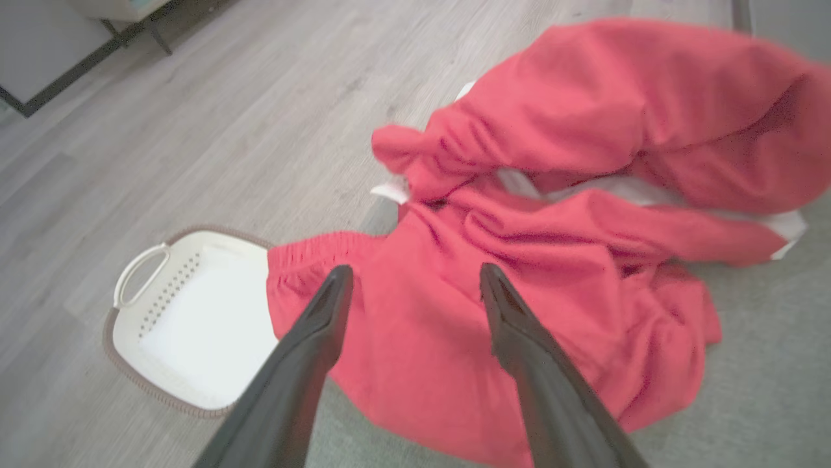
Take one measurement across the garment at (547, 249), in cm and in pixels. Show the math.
Real span ≈ 20.6 cm
Edges: (389, 429), (737, 35)
Apparent span = sqrt((737 - 389)^2 + (429 - 35)^2) = 526 px
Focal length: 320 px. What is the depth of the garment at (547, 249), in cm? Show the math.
Depth = focal length * real span / apparent span = 320 * 20.6 / 526 = 12.5 cm
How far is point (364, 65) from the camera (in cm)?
96.5
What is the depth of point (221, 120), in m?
0.935
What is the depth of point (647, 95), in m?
0.137
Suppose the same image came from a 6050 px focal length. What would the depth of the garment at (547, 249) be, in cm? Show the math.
Depth = focal length * real span / apparent span = 6050 * 20.6 / 526 = 236.9 cm
